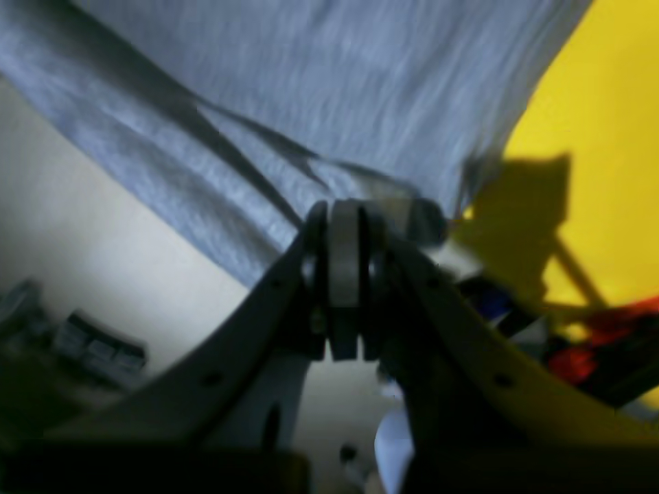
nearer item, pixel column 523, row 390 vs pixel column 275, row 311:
pixel column 523, row 390
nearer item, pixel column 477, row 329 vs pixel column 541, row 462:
pixel column 541, row 462
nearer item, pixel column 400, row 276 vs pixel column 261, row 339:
pixel column 261, row 339
